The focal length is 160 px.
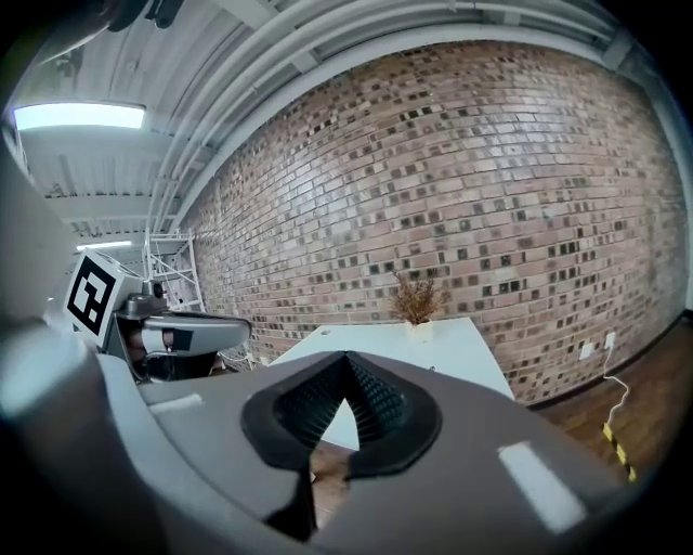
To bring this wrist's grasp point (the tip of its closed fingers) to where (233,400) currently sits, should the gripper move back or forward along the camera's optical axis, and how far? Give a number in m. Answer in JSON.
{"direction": "back", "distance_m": 0.064}

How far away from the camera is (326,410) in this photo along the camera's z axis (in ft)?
0.254

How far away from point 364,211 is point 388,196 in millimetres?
134

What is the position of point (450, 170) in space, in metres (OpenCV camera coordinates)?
(0.446, -0.447, 0.576)

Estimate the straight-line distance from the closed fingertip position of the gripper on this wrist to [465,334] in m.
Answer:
0.632

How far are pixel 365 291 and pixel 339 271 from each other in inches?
6.78

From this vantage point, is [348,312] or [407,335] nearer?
[407,335]

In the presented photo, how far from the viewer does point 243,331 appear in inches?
5.87

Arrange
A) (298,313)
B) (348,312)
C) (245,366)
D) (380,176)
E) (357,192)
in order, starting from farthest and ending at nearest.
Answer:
(245,366) → (298,313) → (348,312) → (357,192) → (380,176)

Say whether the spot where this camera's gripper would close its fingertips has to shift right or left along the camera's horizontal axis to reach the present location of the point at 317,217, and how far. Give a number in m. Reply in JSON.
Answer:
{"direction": "left", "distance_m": 0.162}

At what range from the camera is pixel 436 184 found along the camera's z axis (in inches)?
24.14

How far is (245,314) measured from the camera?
1310 millimetres

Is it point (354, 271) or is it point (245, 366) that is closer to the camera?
point (354, 271)

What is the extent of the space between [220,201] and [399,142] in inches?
64.03

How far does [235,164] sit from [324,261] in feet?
4.251

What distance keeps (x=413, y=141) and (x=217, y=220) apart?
1770 mm

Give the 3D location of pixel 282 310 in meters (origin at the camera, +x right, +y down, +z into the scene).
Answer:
(-0.466, 0.262, 1.093)

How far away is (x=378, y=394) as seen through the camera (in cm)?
6.6

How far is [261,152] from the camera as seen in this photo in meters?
0.992

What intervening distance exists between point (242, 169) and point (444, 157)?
4.815ft

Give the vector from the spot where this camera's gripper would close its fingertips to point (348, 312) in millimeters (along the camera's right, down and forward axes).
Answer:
(6, 162, 775)

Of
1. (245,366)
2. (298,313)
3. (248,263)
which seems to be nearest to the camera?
(298,313)

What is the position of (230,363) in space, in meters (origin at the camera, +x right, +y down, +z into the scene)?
(-1.514, 1.157, 1.675)

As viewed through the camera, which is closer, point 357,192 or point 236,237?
point 357,192

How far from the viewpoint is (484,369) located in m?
0.330

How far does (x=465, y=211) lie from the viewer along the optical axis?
58.5 centimetres

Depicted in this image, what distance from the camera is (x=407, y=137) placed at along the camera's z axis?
0.618 m
